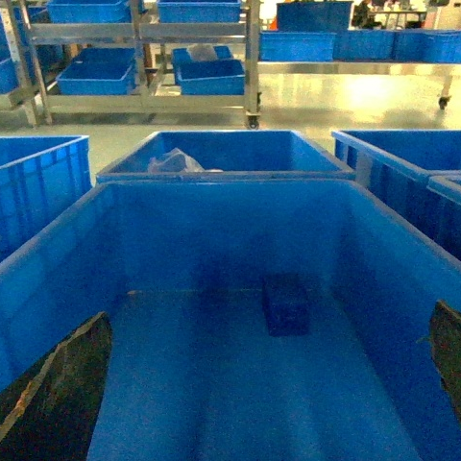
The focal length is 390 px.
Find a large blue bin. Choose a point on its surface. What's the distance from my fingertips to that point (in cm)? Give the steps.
Where the fingertips would meet: at (268, 326), depth: about 10.0 cm
Large blue bin: at (281, 148), depth: about 93.2 cm
Ahead = object depth - fingertip depth = 93.2 - 10.0 = 83.2 cm
Right of the fingertips: about 10.5 cm
Down from the fingertips: about -24.1 cm
Total distance = sqrt(ahead^2 + right^2 + down^2) = sqrt(83.2^2 + 10.5^2 + (-24.1)^2) = 87.3 cm
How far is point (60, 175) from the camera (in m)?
0.783
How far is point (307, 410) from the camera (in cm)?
35.5
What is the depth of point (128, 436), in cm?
33.4
